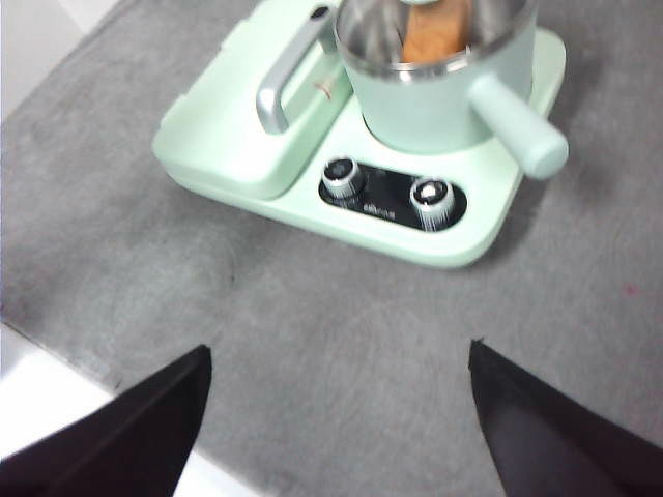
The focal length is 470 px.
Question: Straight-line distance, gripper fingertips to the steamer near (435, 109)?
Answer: 11.0 in

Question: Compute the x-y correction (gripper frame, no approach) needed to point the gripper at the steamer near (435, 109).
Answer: 2.9 in to the right, 1.6 in up

